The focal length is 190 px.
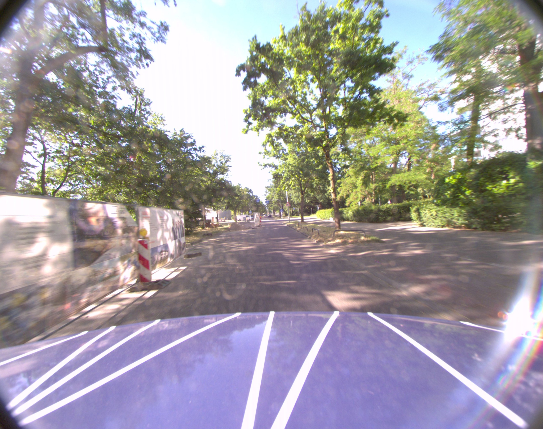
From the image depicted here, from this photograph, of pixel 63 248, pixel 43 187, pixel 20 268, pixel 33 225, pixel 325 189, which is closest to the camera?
pixel 20 268

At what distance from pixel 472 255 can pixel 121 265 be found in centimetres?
898

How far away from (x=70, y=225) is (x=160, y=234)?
2.80 meters

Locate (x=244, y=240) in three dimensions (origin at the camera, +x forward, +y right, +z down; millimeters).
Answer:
(12772, -1870, 1622)

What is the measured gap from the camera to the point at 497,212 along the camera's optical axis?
7.18 meters

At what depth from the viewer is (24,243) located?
7.51ft

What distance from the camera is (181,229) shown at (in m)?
7.63

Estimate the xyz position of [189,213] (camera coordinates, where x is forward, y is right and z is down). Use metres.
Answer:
(16.91, -7.32, -0.27)

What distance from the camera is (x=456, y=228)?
884 centimetres

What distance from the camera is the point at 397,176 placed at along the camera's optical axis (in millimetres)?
18875

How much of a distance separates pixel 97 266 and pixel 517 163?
13210mm

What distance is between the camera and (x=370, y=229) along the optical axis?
13.7m

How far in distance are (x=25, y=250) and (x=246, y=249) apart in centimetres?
768

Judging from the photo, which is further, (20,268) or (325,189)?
(325,189)

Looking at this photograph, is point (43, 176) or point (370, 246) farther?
point (43, 176)

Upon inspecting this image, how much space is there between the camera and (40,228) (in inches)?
97.6

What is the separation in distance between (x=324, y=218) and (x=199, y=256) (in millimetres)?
25079

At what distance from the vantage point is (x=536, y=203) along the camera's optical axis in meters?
6.75

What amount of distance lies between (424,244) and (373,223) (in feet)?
32.0

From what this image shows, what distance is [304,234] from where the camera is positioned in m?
14.2

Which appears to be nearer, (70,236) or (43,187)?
(70,236)

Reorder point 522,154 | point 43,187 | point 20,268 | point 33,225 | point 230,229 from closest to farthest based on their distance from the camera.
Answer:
point 20,268 < point 33,225 < point 522,154 < point 43,187 < point 230,229

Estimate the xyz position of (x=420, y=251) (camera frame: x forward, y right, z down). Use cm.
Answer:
(645, 502, 119)
